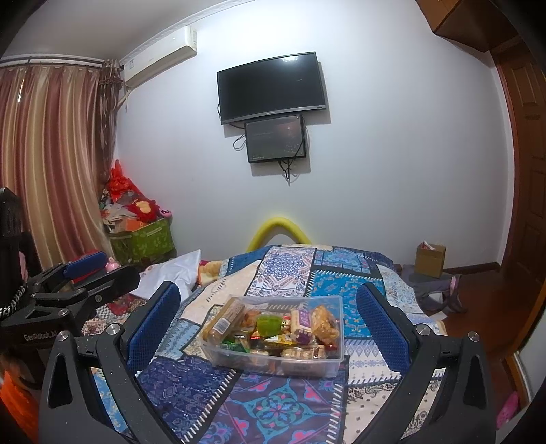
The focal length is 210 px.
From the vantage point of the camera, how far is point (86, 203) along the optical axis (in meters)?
1.31

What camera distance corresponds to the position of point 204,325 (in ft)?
1.64

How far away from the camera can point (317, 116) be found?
1.24 metres

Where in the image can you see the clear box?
[327,359]

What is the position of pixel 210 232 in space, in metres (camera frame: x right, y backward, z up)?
(-0.471, -1.732, -0.051)

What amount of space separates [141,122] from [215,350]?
6.922 ft

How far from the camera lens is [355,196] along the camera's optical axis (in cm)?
133.4

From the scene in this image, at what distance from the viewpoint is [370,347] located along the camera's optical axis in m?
0.34

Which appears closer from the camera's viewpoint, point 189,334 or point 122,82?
point 189,334

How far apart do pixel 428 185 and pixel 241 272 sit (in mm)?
1372

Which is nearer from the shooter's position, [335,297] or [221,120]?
[335,297]

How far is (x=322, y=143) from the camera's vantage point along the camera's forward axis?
1.29 metres

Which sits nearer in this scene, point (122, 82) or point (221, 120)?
point (221, 120)

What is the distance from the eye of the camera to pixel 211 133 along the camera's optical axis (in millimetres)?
1476

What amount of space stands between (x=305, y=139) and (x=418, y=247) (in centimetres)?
101.3

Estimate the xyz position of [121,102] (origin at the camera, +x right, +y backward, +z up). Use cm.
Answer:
(-157.9, -158.8, 135.0)

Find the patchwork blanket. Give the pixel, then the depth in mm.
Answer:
[279,406], 251 mm

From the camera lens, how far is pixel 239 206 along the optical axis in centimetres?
159.2

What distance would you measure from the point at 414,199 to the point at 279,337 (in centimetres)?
138.4
